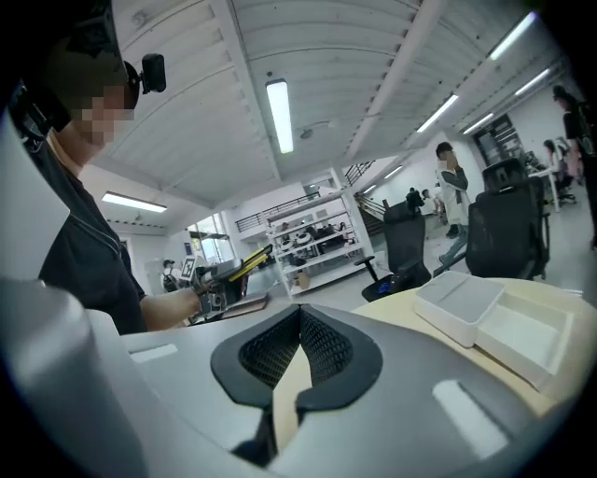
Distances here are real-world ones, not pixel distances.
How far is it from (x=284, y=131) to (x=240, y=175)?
1.622 meters

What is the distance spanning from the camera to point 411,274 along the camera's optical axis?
1024mm

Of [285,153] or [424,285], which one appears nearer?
[424,285]

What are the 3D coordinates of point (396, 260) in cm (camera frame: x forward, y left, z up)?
(126.4, -99.7, -24.8)

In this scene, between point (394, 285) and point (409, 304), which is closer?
point (409, 304)

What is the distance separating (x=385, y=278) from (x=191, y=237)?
18.163 feet

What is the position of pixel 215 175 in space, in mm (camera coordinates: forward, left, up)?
(2418, 1647, 1179)

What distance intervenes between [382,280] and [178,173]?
3349 millimetres

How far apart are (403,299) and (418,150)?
17.746 feet

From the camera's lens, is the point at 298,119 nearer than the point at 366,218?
Yes

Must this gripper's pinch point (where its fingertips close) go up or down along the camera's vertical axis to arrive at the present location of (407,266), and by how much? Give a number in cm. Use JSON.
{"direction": "down", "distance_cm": 15.7}

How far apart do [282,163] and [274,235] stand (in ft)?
5.316

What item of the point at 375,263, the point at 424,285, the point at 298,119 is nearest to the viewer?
the point at 424,285

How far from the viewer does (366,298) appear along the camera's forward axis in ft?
3.835

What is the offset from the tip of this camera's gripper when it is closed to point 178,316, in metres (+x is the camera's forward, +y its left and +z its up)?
(0.144, 0.286, -0.144)

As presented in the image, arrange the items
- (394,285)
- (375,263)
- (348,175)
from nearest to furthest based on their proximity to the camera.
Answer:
(394,285)
(375,263)
(348,175)

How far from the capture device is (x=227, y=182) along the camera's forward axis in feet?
9.244

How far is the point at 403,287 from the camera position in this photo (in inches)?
39.68

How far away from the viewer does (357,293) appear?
220.8 cm

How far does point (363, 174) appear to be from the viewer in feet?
16.675

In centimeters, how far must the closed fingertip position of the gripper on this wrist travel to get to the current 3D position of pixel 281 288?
362.0

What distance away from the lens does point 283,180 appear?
345.2cm

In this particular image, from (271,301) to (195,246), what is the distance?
3430 mm

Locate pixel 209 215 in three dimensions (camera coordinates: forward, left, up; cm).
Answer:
(337.5, 241.1, 55.1)

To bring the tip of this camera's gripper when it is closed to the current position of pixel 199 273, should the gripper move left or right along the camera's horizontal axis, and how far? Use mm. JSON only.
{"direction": "left", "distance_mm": 233}

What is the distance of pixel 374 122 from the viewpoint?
2.021 metres

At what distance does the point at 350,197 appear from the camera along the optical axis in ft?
10.612
